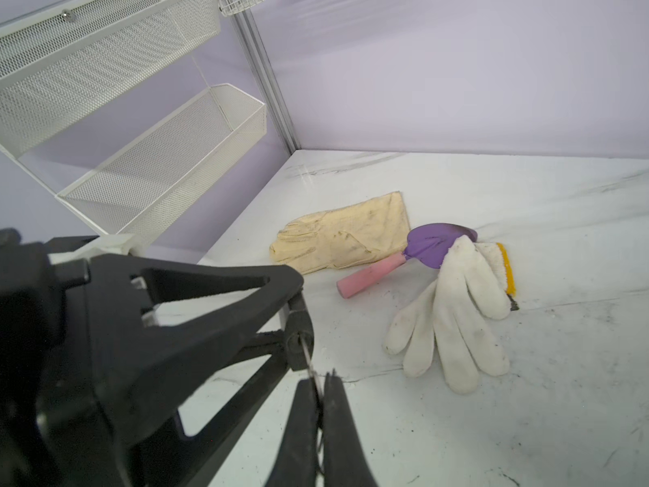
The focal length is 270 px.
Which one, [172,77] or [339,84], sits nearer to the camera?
[172,77]

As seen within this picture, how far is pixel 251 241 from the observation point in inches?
21.77

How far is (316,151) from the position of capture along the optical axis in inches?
27.66

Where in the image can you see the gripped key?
(312, 371)

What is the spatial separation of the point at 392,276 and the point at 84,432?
1.225ft

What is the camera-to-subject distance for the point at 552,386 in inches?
10.62

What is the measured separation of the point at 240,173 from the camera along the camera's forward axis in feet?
2.173

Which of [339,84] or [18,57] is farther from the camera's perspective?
[339,84]

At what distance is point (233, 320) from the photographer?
0.089 m

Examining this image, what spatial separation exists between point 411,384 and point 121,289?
0.990 ft

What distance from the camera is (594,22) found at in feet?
1.123

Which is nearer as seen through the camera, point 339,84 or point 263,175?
point 339,84

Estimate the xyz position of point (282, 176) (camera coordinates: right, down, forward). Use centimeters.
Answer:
(-10.6, -15.8, 67.9)

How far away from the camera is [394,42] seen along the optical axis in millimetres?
476

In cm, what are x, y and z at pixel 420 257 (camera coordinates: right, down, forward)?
(12.9, 1.8, 37.5)

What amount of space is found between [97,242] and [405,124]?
0.565m

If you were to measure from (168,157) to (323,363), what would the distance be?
0.434 m

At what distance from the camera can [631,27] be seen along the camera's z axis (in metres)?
0.331
